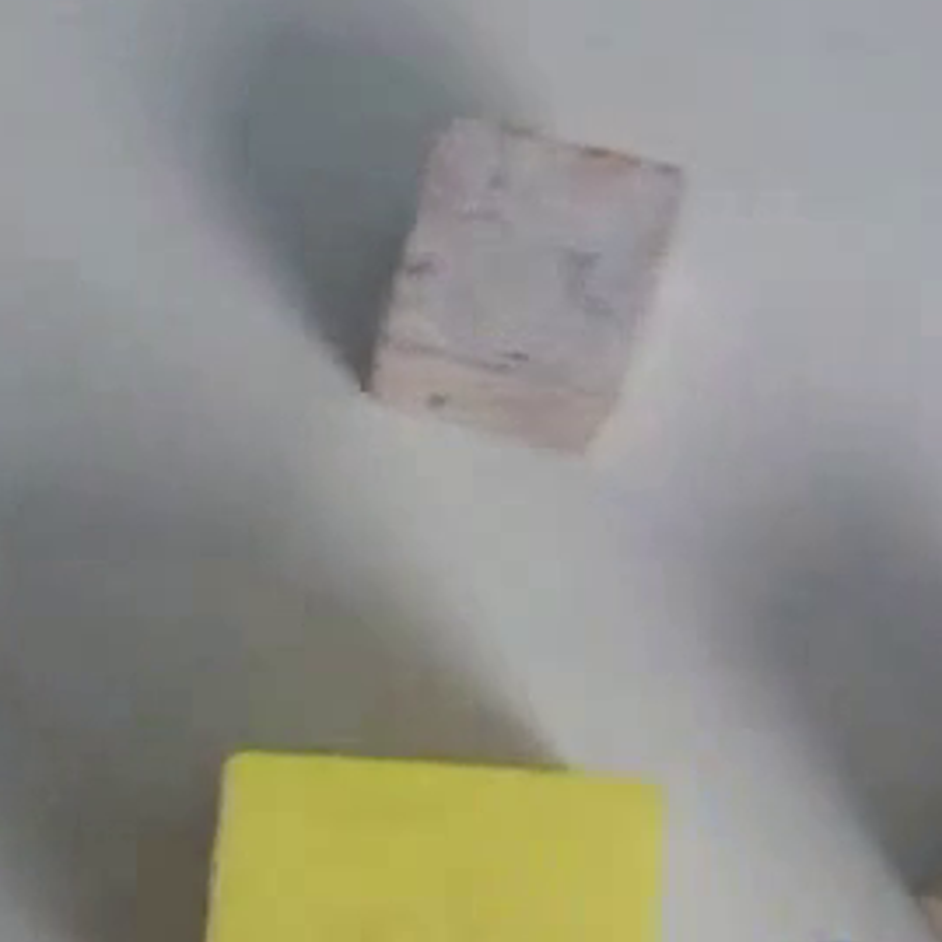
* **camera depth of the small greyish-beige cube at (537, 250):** 26.5cm
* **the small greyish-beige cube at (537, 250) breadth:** 3.8cm
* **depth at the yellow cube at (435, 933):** 23.0cm
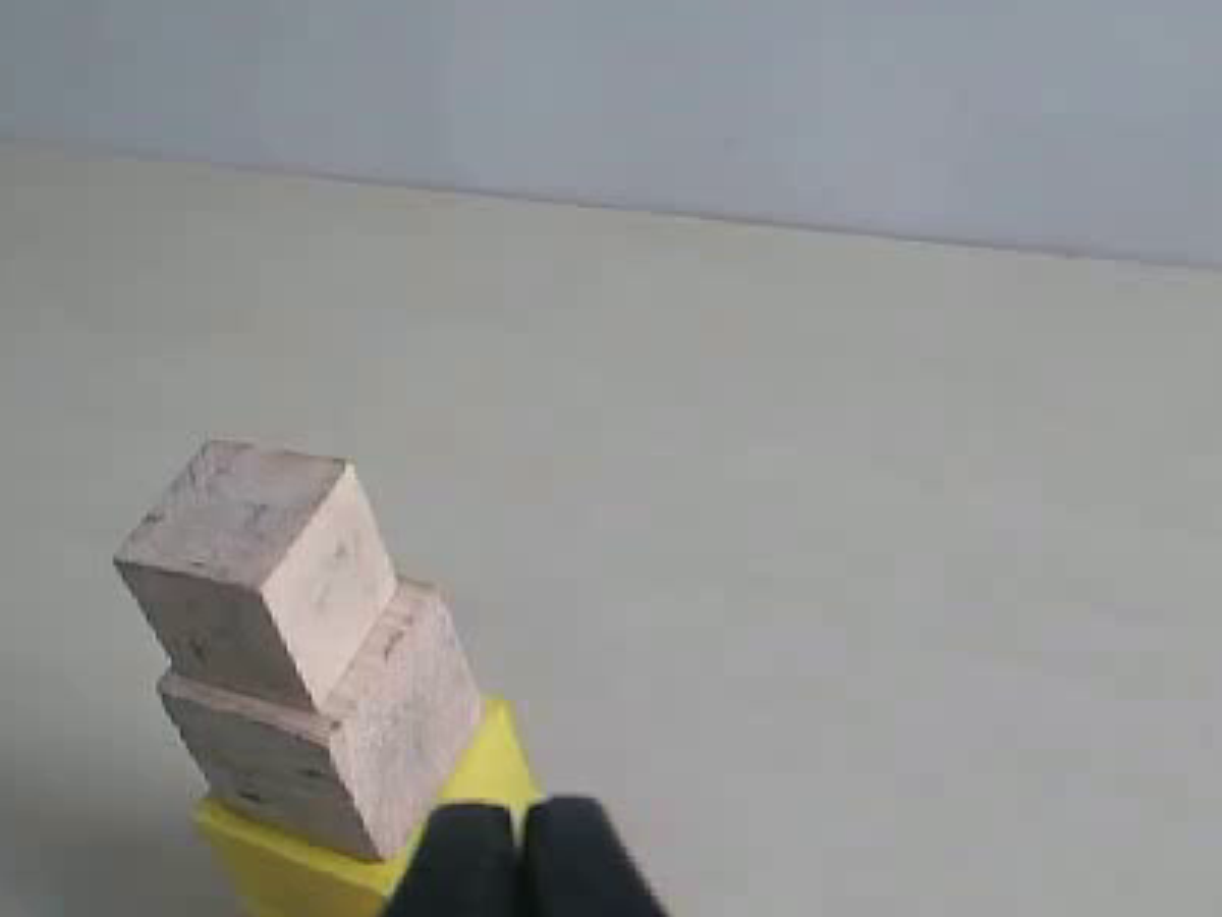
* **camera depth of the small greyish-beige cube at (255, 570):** 30.9cm
